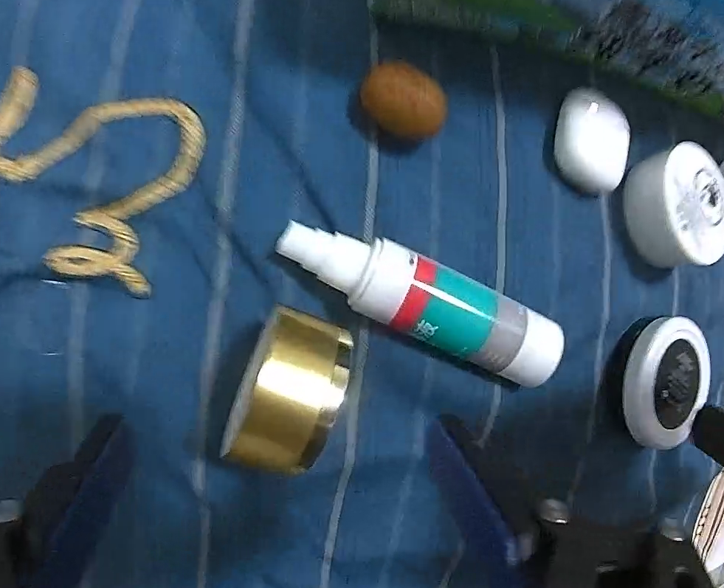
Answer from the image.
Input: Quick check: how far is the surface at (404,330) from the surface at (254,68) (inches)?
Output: 5.6 inches
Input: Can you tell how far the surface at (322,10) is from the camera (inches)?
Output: 7.9 inches
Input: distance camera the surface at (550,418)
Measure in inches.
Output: 8.5 inches
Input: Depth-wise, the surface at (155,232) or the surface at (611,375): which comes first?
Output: The surface at (155,232)
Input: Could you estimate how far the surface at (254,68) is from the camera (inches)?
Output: 7.7 inches
